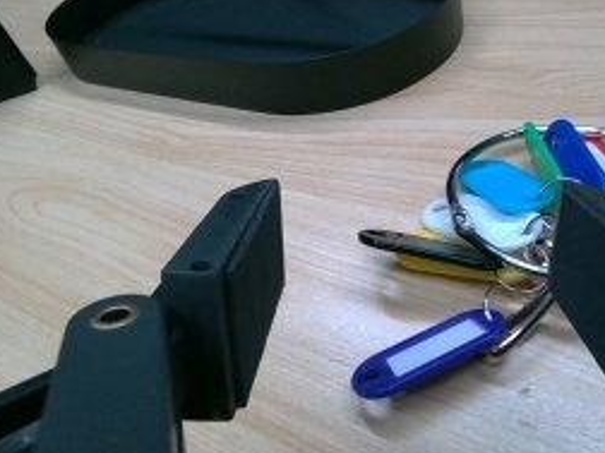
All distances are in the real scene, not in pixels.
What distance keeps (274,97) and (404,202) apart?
0.098m

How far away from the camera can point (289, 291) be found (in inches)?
7.40

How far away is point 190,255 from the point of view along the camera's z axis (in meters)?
0.078

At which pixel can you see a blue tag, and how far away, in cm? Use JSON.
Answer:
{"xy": [426, 353], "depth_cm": 14.5}

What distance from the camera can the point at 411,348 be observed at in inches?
5.86

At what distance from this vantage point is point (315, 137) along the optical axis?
248 millimetres

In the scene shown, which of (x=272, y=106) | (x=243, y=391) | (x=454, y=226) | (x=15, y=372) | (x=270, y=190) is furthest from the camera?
(x=272, y=106)

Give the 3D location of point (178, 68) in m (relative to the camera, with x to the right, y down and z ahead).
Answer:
(-0.065, -0.085, 0.287)

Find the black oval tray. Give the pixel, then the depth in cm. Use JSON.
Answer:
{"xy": [265, 77], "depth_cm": 25.6}

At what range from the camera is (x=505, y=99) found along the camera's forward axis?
0.230 m

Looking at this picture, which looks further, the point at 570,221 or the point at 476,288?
the point at 476,288

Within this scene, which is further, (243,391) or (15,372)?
(15,372)

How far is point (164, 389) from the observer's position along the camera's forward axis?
5.9 centimetres

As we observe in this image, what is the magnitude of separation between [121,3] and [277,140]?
0.260 metres

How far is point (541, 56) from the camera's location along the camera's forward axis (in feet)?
0.810

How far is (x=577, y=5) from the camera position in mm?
272

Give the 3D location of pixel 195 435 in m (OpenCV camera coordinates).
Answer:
(-0.030, 0.060, 0.160)

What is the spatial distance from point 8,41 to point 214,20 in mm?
129

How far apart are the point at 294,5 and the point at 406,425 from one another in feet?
1.003
